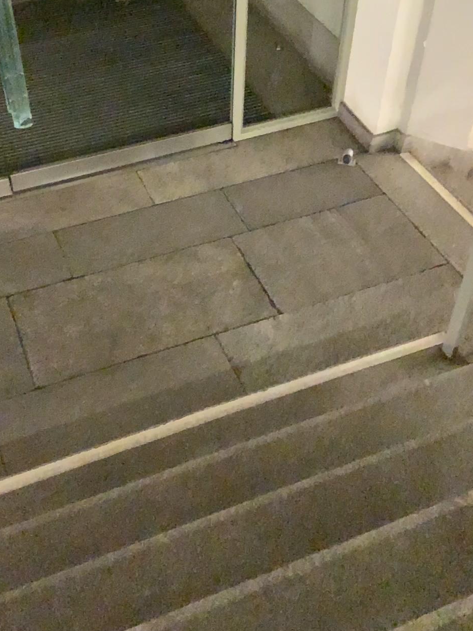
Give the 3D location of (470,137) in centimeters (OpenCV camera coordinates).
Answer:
(136, -104, 465)

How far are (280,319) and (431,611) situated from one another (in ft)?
5.75

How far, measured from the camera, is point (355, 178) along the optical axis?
13.9ft

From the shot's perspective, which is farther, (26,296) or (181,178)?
(181,178)

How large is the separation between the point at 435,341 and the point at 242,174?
1.50m

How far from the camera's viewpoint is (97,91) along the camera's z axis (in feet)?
15.7

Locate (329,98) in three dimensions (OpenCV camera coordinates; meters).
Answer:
(0.56, -1.29, 4.73)

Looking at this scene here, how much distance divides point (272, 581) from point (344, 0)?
10.8 feet

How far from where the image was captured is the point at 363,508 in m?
2.34

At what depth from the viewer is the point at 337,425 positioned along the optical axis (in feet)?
9.21

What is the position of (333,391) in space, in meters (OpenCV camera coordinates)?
(0.36, 0.28, 3.07)

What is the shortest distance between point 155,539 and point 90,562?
0.62ft

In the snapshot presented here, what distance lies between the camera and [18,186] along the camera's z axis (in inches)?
161

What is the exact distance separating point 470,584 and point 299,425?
3.05 ft

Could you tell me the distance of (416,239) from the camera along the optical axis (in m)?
3.90

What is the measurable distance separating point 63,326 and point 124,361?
33 centimetres

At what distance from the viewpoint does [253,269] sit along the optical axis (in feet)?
12.2

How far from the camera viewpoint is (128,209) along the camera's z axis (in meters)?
4.01

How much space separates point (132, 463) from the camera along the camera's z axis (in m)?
2.80
